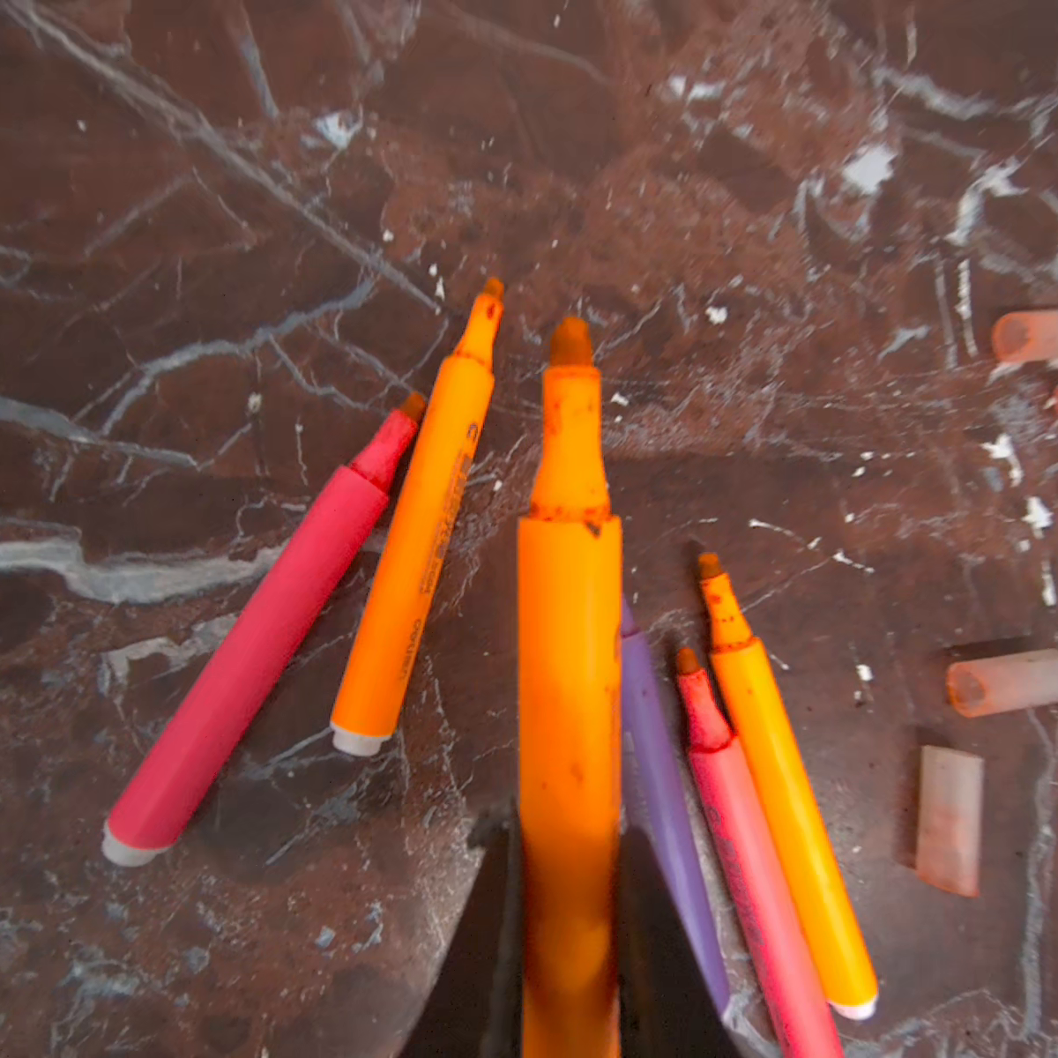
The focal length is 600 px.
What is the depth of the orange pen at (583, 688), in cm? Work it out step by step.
Real size ≈ 1.4 cm
Edge pixels: (518, 688), (620, 688)
Apparent size = 620 - 518 = 102 px
Depth = focal length × real size / apparent size = 600 × 1.4 / 102 = 8.2 cm
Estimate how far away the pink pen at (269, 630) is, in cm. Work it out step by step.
Real size ≈ 1.5 cm
Edge pixels: (241, 613), (296, 647)
Apparent size = √((296 - 241)² + (647 - 613)²) = 65 px
Depth = focal length × real size / apparent size = 600 × 1.5 / 65 = 13.8 cm
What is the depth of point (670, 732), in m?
0.171
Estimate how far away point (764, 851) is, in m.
0.159
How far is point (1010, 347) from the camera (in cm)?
20.1
